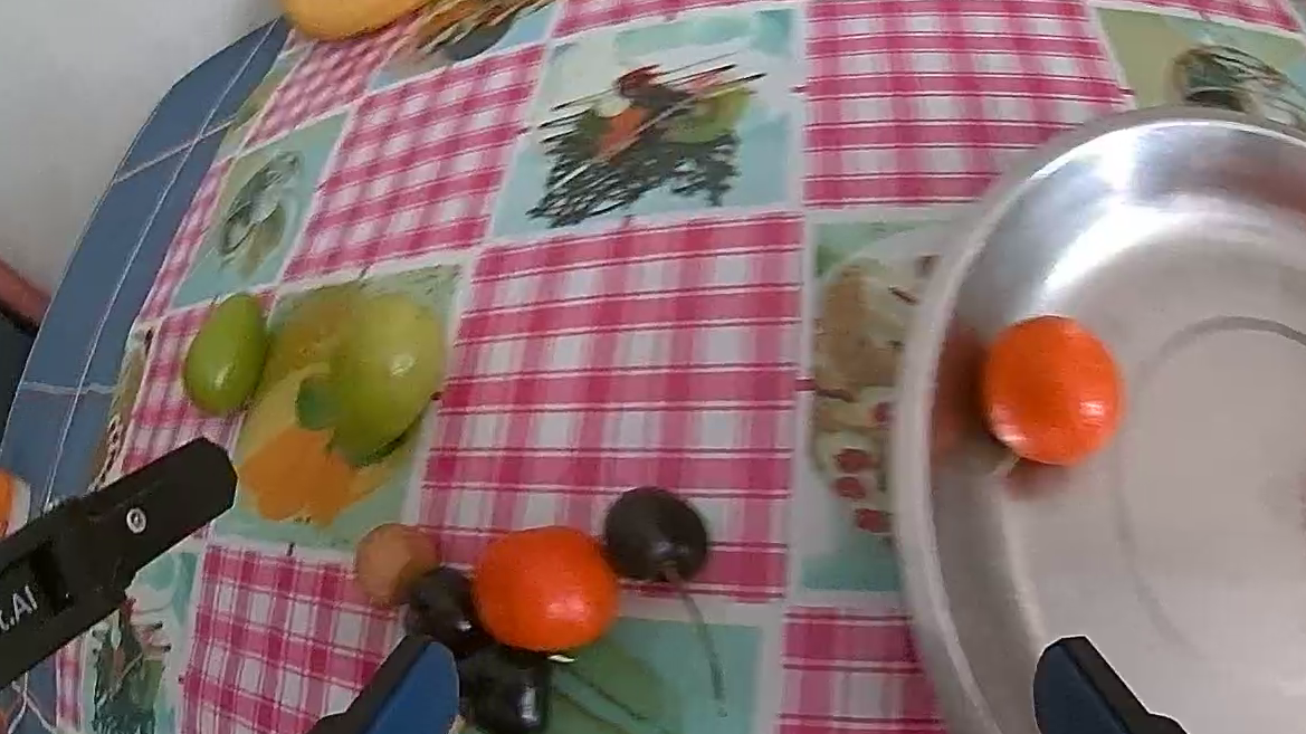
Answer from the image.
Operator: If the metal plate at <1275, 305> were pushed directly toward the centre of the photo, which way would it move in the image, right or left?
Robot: left
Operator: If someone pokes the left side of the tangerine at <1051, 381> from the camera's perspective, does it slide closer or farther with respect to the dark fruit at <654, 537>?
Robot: farther
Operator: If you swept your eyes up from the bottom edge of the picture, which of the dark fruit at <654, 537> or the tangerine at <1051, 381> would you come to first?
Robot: the dark fruit
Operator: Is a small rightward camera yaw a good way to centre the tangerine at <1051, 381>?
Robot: yes
